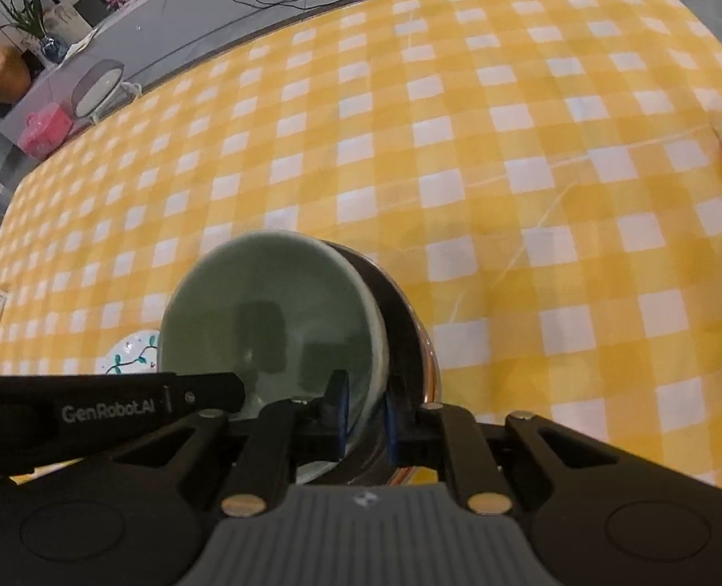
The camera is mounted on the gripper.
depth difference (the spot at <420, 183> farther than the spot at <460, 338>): 4.7 cm.
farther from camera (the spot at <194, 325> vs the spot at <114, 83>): The spot at <114, 83>.
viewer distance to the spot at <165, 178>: 38.3 cm.
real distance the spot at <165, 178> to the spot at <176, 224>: 7.6 cm.
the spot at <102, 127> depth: 51.7 cm.
